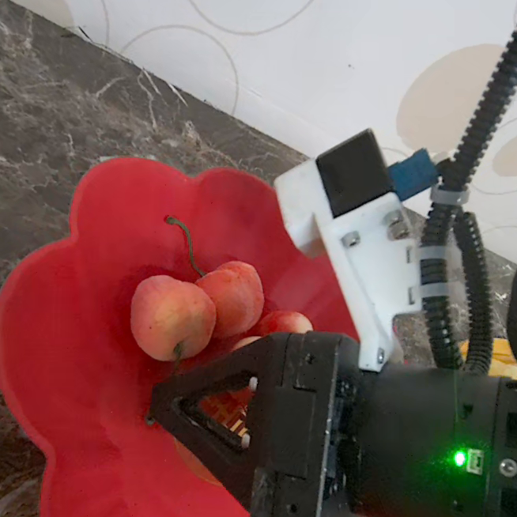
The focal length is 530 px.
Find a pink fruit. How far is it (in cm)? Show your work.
Position in the image: (171, 303)
Edges: (131, 308), (211, 333)
Size in pixels = sqrt((211 - 131)^2 + (333 - 308)^2) = 84 px
True size ≈ 4.1 cm
Depth = focal length * true size / size in pixels = 530 * 4.1 / 84 = 25.9 cm
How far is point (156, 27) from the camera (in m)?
0.380
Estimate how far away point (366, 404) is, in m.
0.191
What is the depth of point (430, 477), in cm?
17.5
